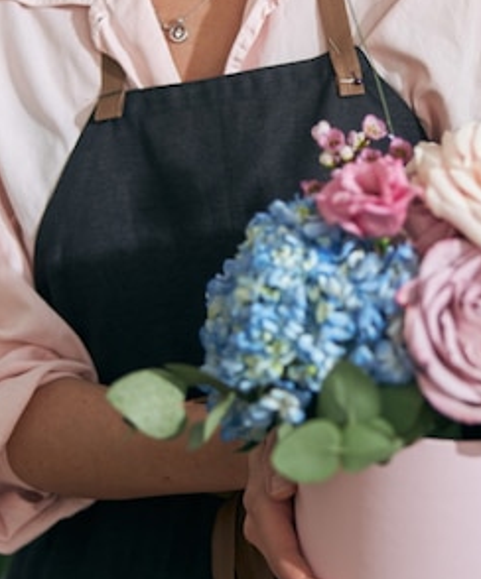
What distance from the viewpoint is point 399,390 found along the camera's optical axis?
79 cm

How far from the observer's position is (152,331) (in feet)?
3.99

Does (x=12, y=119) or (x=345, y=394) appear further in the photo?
(x=12, y=119)

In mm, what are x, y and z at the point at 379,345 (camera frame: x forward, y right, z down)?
(785, 64, 26)

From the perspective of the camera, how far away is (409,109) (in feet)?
3.95

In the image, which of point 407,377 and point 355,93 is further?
point 355,93

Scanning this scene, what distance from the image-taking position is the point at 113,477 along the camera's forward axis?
3.85 ft

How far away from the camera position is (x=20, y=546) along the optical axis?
1276mm

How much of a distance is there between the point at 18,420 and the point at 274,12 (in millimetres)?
339

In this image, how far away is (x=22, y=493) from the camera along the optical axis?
126 centimetres

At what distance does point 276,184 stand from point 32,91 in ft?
0.62

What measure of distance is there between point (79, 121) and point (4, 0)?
0.11 metres

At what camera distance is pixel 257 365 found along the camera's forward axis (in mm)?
791

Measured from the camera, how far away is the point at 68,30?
1244 millimetres

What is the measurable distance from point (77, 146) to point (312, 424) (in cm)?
50

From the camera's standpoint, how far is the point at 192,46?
125cm

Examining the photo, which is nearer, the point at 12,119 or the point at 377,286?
the point at 377,286

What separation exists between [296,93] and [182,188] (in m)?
0.10

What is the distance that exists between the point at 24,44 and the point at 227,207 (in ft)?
0.63

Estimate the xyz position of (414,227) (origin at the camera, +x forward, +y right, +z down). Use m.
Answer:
(0.82, 0.08, -0.03)

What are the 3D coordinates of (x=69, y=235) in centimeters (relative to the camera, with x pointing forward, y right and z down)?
(122, -12, -4)
